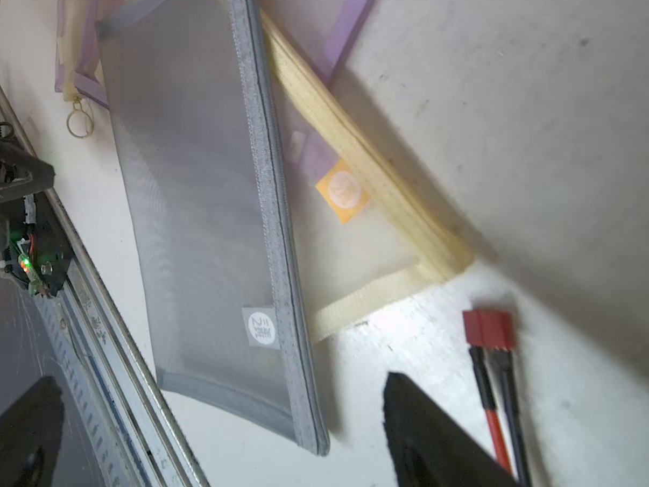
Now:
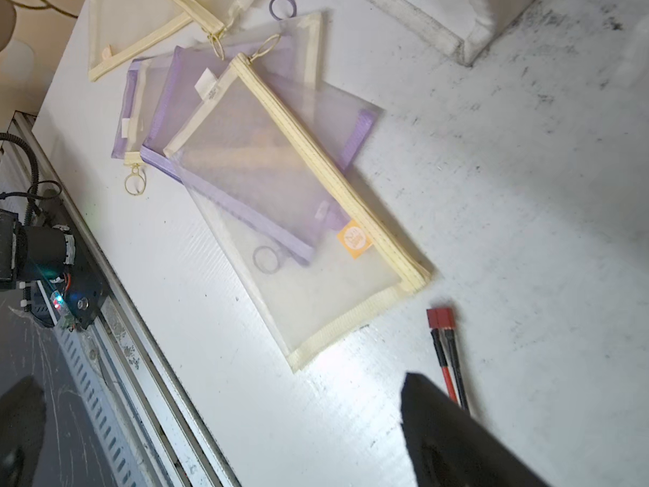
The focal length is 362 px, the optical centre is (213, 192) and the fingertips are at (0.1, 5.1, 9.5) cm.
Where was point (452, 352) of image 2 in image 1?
[507, 389]
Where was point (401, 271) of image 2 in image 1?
[418, 245]
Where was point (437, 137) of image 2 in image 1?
out of view
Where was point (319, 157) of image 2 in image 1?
[287, 59]
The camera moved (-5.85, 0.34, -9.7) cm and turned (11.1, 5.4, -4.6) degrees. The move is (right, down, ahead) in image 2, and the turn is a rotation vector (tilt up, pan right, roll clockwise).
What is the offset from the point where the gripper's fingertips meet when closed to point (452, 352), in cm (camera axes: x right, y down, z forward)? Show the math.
Same point in image 1: (507, 389)
Lens distortion: small
With the camera's turn undone = (507, 389) rotated by (-11.1, -5.4, 4.6) degrees = (470, 497)
Parallax in y = 497 - 352 = 145 px
Pixels from centre = 497 - 192 = 305 px
Depth = (focal length * move down - pixels from centre * move ahead) / parallax = (362 * 0.34 - 305 * (-9.7)) / 145 = (123.08 - (-2958.5)) / 145 = 3081.58 / 145 = 21.3 cm
Right of the camera: about 14.1 cm
Down from the camera: about 8.7 cm
From the fingertips = (right, down, depth) - fingertips = (14.1, 8.7, 21.3) - (0.1, 5.1, 9.5) = (14.0, 3.6, 11.8) cm
Would the fingertips close on that exact spot? no
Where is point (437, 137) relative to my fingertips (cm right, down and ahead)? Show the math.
Same point in image 1: out of view, so can't triangulate
Depth: about 23.4 cm
Right of the camera: about 14.4 cm
Down from the camera: about -3.3 cm
From the fingertips = (right, down, depth) - fingertips = (14.4, -3.3, 23.4) - (0.1, 5.1, 9.5) = (14.3, -8.4, 13.9) cm
Would the fingertips close on that exact spot? no
